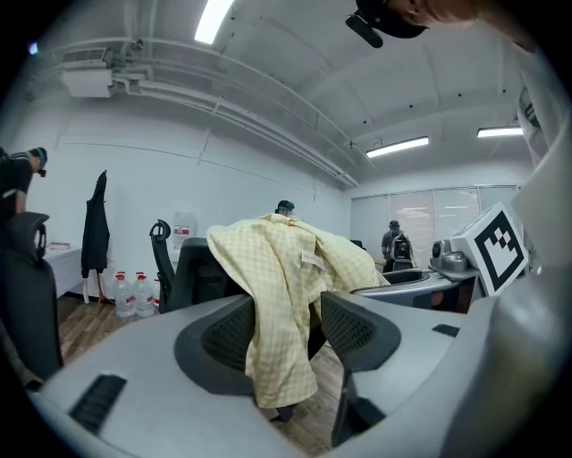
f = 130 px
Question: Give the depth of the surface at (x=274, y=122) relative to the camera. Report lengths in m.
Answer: It's roughly 2.155 m from the lens.

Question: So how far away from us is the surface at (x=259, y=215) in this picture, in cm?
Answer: It's about 214.9 cm away.

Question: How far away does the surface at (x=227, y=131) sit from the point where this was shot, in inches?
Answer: 70.3 in or so.

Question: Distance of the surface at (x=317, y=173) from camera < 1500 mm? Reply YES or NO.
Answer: NO

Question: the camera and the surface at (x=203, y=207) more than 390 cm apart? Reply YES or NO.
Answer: NO

